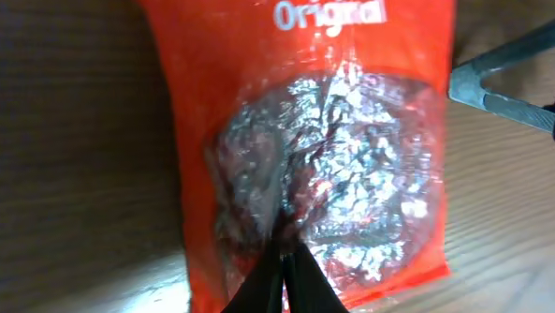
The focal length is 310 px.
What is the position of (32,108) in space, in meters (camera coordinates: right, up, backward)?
(-0.065, 0.013, -0.080)

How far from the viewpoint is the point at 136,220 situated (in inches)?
3.73

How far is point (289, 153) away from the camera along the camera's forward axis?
106mm

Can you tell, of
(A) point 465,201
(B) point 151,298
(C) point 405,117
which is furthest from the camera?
(A) point 465,201

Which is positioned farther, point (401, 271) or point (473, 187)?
point (473, 187)

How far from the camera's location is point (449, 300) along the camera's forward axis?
0.18 metres

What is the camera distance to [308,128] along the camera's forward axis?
0.11 meters

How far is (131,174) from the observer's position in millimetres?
93

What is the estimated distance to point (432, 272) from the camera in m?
0.16

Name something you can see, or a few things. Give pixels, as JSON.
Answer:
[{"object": "film", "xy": [350, 175]}]

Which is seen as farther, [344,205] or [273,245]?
[344,205]

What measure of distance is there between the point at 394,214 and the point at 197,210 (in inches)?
3.37

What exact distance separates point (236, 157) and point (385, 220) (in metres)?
0.07

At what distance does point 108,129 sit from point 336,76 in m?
0.08

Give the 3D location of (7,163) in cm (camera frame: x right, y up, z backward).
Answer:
(-7.0, -0.2, -7.9)

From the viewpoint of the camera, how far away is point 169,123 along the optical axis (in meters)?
0.10

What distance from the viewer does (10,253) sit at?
0.268 ft
